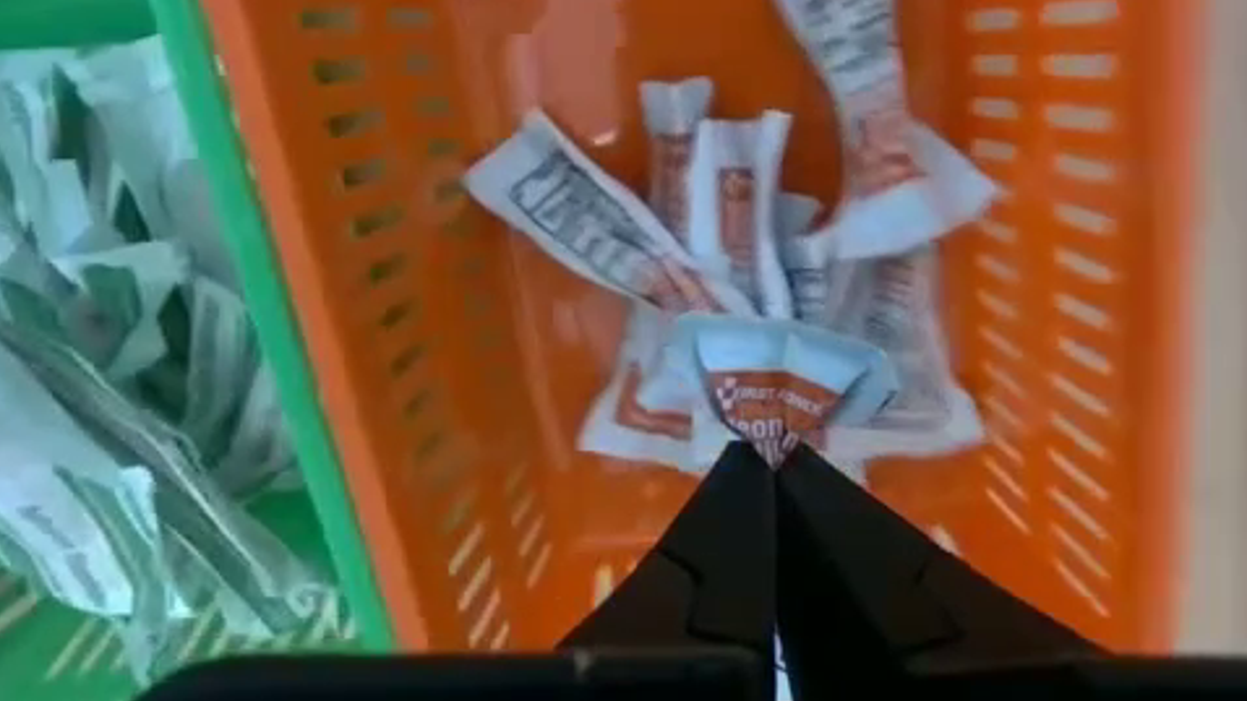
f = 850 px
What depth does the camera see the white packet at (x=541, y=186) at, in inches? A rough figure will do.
6
